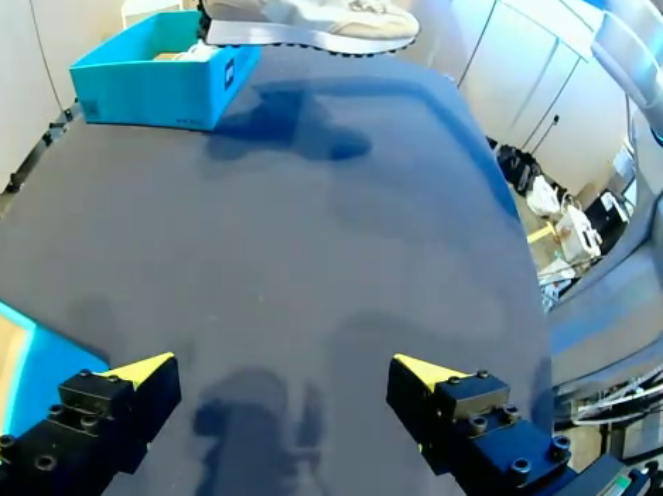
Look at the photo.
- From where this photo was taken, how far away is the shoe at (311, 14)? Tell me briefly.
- Depth: 26.5 cm.
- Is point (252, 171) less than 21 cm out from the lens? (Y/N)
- N.
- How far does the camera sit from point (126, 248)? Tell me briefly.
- Around 32.0 cm.
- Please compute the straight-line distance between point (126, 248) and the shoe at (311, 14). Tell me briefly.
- About 36.9 cm, straight-line.
